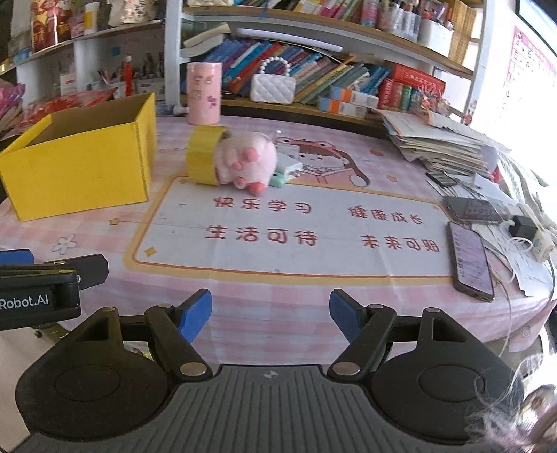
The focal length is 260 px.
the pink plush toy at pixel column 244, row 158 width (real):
3.6 inches
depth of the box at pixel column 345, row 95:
26.8 inches
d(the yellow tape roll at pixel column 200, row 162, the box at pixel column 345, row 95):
22.1 inches
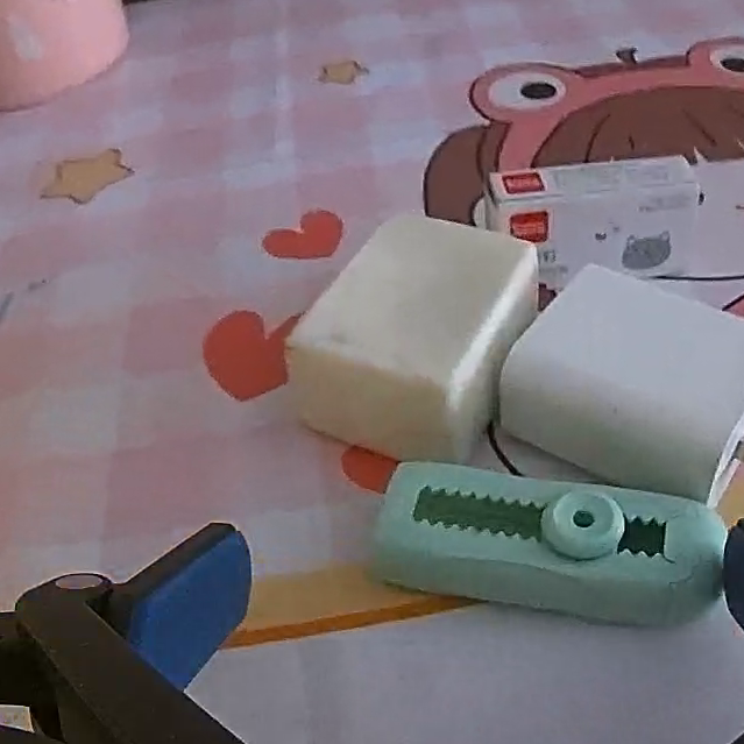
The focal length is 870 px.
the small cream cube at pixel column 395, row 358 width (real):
1.8 inches
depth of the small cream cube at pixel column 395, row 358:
7.2 inches
